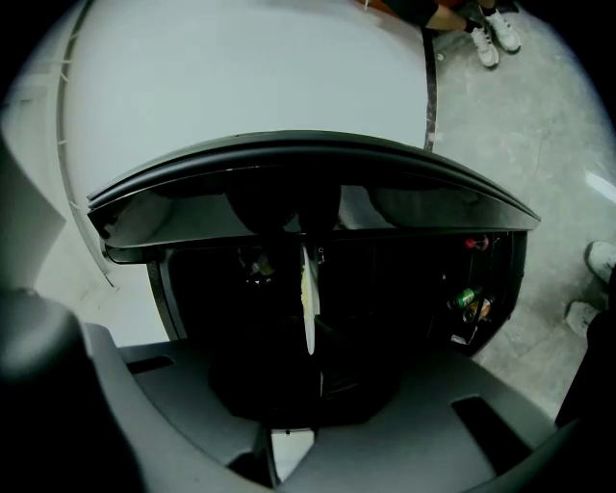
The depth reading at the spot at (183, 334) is 0.112 m.
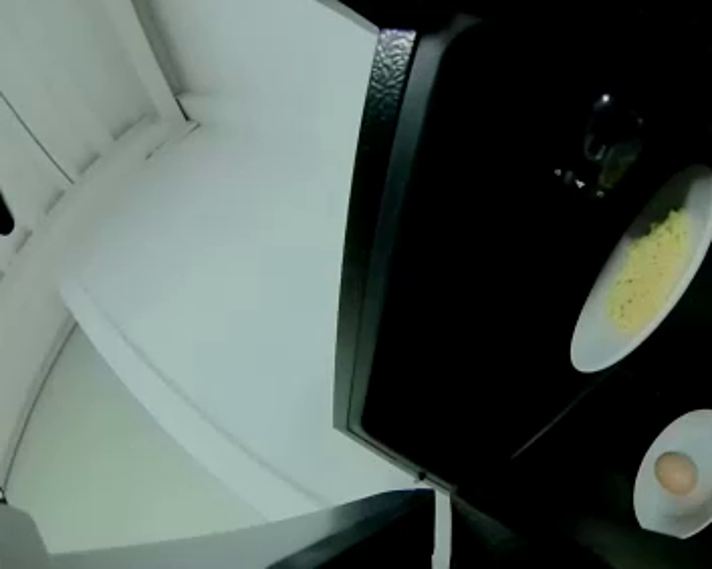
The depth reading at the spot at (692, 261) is 0.077 m.
